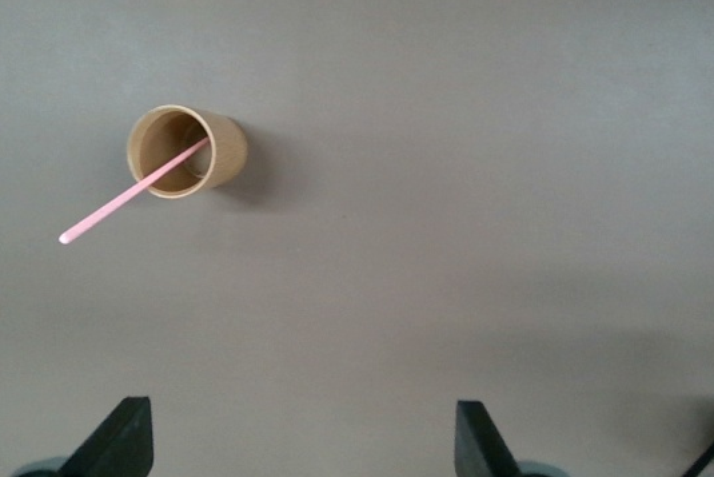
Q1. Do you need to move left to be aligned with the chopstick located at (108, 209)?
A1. Yep

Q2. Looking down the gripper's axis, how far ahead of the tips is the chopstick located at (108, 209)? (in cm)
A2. Approx. 27.2 cm.

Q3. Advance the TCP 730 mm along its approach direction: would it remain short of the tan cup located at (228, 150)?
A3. Nope

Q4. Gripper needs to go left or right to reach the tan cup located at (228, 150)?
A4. Hmm, left.

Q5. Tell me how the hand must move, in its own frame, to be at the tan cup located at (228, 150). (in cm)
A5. Go 9.8 cm left, 9.1 cm up and 35.3 cm forward.

